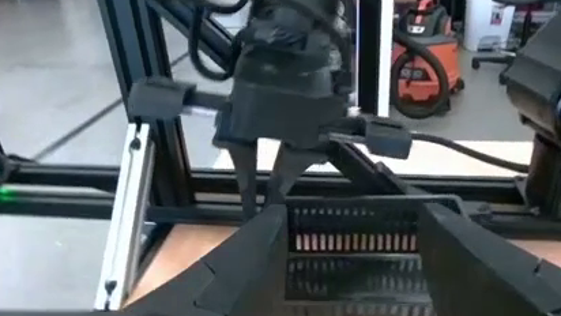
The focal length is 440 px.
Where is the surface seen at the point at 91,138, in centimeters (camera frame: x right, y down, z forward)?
(-97.2, -10.4, 233.9)

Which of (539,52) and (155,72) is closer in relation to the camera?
(539,52)

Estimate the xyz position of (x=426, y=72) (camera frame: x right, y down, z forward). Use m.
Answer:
(0.831, -0.482, 2.431)

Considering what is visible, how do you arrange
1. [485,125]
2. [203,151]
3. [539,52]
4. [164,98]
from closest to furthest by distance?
[164,98]
[539,52]
[203,151]
[485,125]

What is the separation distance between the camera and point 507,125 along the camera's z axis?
225.7cm

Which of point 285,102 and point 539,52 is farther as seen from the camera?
point 539,52

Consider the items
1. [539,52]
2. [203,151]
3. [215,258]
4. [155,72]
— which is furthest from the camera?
[203,151]

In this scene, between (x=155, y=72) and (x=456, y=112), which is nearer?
(x=155, y=72)

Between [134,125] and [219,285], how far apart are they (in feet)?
1.15

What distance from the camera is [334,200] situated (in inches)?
13.65

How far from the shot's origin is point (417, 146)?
0.51 metres

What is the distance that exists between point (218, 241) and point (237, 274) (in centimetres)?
34.8

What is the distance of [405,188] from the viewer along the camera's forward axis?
355 millimetres

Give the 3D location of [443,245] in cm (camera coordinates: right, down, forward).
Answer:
(3.3, 1.8, 8.8)

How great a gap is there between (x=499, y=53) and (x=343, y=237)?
3240 millimetres

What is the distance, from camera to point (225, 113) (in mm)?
270

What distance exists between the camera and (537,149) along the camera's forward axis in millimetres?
360

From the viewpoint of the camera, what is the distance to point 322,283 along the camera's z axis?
33.8cm

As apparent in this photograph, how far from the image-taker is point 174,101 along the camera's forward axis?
278mm

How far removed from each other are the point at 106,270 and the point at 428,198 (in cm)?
26.2

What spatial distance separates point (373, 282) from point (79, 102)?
2.76 m

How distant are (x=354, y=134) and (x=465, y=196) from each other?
0.579 feet

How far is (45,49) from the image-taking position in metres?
3.72
